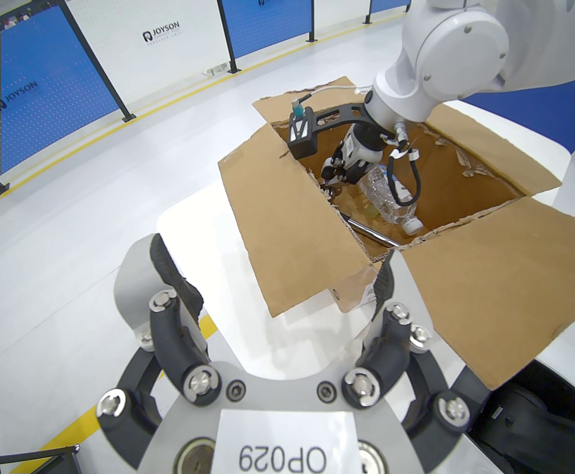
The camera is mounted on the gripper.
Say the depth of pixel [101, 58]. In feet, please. 5.8
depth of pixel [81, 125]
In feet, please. 6.6
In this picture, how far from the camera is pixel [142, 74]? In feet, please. 6.8
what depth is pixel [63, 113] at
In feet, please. 6.0
